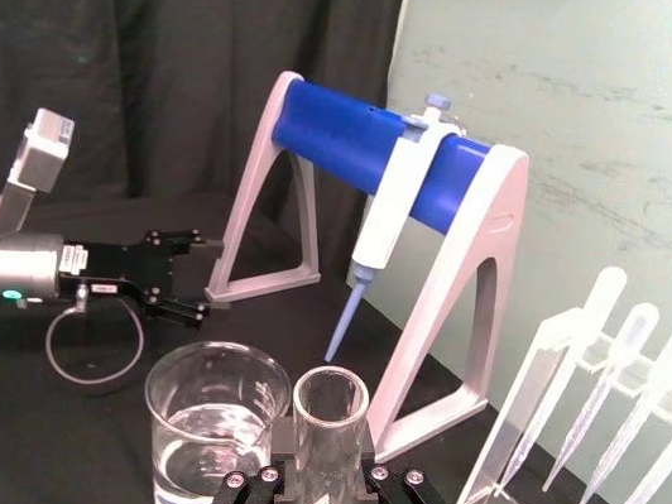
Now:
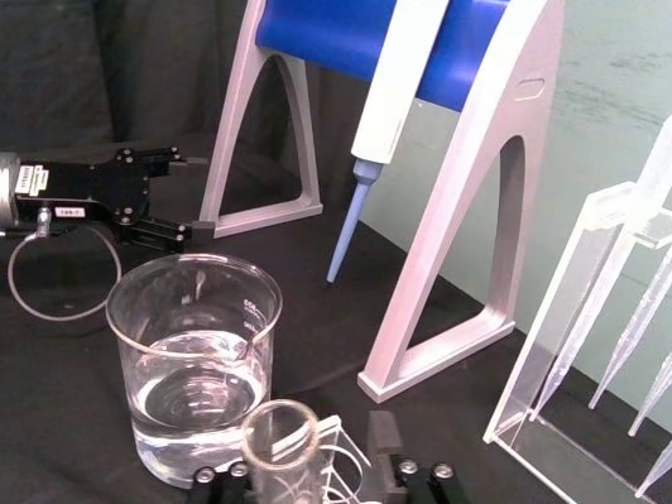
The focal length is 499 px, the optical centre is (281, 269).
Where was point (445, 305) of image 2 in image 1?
[429, 379]
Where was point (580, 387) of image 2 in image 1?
[541, 463]
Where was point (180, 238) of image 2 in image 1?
[199, 317]
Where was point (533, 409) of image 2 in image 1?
[499, 485]
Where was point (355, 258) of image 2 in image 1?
[348, 329]
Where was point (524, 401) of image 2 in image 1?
[492, 476]
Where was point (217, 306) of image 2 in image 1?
[232, 385]
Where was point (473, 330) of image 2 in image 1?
[451, 406]
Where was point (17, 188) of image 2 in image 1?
[60, 267]
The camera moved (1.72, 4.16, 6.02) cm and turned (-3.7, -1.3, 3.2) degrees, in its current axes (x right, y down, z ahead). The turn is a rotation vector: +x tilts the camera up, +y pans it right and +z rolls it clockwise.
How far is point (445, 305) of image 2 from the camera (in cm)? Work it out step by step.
Match in image 1: (429, 379)
Lens distortion: small
With the camera's turn undone = (429, 379) rotated by (3.7, 1.3, -3.2) degrees = (445, 338)
Disparity in y = 338 - 305 = 33 px
Pixels from centre = 338 - 269 = 69 px
Depth = (focal length * move down - pixels from centre * move ahead) / disparity = (499 * 4.16 - 69 * 6.02) / 33 = (2075.84 - 415.38) / 33 = 1660.46 / 33 = 50.3 cm
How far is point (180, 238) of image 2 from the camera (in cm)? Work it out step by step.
Match in image 1: (199, 317)
Lens distortion: small
With the camera's turn undone = (199, 317) rotated by (3.7, 1.3, -3.2) degrees = (213, 289)
Disparity in y = 289 - 238 = 51 px
Pixels from centre = 289 - 269 = 20 px
Depth = (focal length * move down - pixels from centre * move ahead) / disparity = (499 * 4.16 - 20 * 6.02) / 51 = (2075.84 - 120.4) / 51 = 1955.44 / 51 = 38.3 cm
